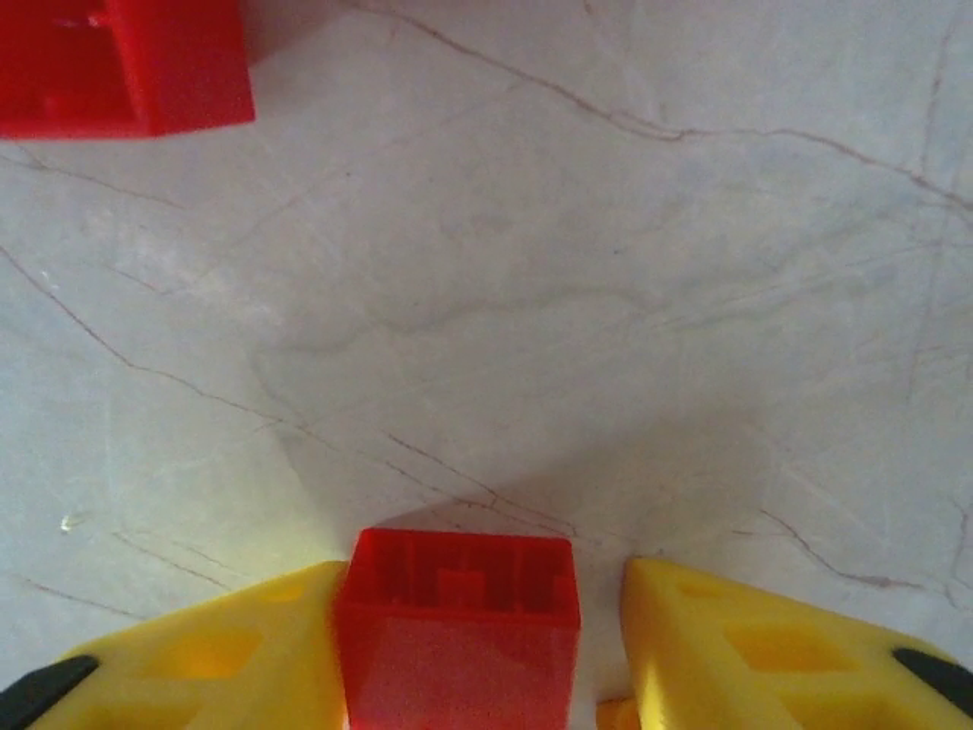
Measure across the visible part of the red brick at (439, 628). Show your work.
Physical size ≈ 3.2 cm
Endpoints: (336, 628), (579, 628)
Size in pixels = 579 - 336 = 243 px
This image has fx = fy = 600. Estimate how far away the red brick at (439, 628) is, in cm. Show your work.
Depth = focal length * physical size / size in pixels = 600 * 3.2 / 243 = 7.9 cm
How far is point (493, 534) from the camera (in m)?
0.09
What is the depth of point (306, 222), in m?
0.07
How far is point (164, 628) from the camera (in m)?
0.07
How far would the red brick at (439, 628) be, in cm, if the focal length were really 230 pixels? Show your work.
Depth = focal length * physical size / size in pixels = 230 * 3.2 / 243 = 3.0 cm
